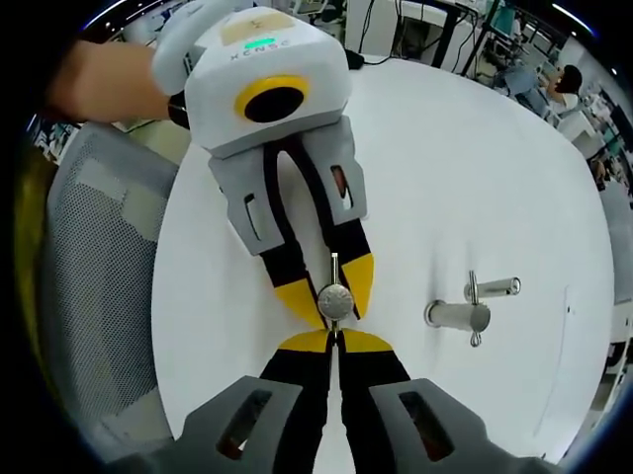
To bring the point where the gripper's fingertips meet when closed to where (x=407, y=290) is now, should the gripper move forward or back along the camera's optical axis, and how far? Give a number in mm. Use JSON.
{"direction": "forward", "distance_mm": 44}

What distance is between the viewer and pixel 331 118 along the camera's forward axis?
9.4 cm

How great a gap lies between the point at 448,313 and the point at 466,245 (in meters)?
0.09

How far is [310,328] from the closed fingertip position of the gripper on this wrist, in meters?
0.04

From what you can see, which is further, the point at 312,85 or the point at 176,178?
the point at 176,178

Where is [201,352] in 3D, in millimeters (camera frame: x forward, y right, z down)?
(151, -122, 108)

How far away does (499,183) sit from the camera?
20.4cm

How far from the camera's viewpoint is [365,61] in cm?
27.0

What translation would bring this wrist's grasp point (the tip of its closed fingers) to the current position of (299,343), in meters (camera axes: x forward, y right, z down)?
(-0.038, -0.018, -0.014)

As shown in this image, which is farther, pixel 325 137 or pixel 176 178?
pixel 176 178

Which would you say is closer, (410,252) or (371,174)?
(410,252)

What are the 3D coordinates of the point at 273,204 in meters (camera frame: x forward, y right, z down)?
(0.114, -0.031, -0.019)

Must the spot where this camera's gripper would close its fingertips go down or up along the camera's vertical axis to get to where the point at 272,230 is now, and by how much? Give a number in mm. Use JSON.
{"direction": "up", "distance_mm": 66}

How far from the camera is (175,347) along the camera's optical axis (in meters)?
0.15

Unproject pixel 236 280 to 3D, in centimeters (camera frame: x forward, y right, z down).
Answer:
(17.2, -8.2, 3.8)

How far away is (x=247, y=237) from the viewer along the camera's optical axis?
0.370ft

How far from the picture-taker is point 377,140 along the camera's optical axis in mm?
215

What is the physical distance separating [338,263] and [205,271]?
134 millimetres

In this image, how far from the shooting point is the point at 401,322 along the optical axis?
0.16 meters

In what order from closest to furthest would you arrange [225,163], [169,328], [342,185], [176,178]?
[225,163] < [342,185] < [169,328] < [176,178]

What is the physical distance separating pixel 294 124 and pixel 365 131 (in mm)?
161

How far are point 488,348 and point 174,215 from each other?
0.37 m

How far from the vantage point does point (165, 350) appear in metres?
0.15

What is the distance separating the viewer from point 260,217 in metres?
0.11

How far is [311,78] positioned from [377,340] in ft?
0.38

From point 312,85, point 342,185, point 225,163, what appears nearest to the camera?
point 312,85
